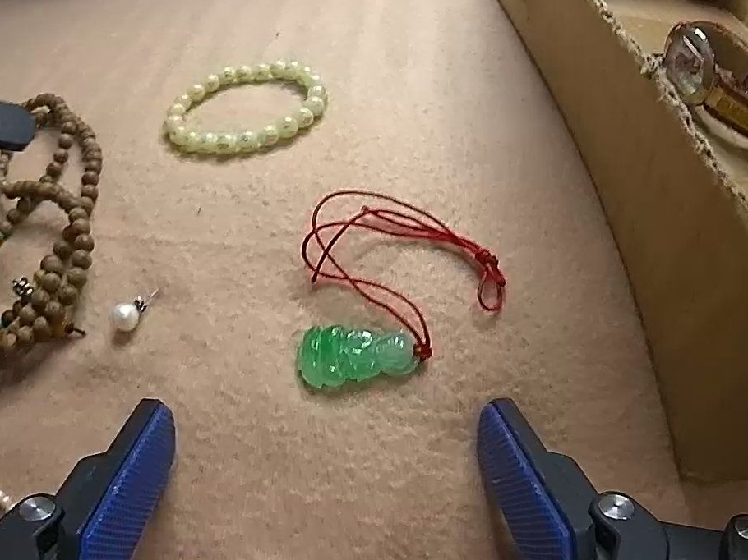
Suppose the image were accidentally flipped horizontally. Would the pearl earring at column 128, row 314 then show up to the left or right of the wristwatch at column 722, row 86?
right
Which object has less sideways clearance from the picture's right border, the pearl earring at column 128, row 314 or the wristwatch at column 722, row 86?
the wristwatch
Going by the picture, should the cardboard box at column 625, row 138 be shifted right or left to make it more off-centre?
right
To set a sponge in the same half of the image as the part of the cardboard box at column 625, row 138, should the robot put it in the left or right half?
right
